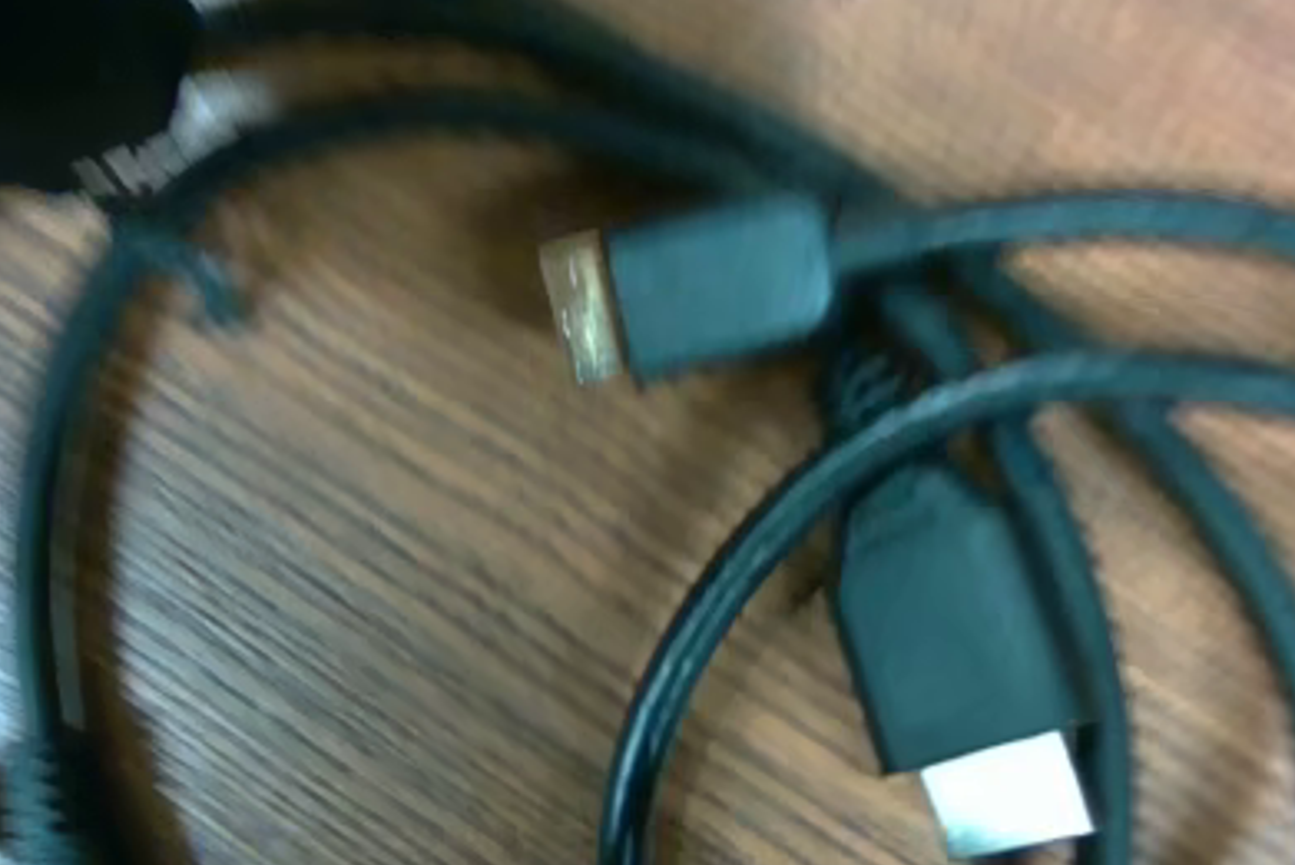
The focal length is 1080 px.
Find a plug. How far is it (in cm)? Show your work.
Pixel: (965, 684)
Edges: (894, 473), (1019, 848)
Apparent span = √((1019 − 894)² + (848 − 473)²) = 395 px
True span ≈ 3.9 cm
Depth = focal length × true span / apparent span = 1080 × 3.9 / 395 = 10.7 cm
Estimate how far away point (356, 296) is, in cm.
12.2
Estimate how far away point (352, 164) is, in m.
0.123
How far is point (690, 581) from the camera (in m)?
0.117
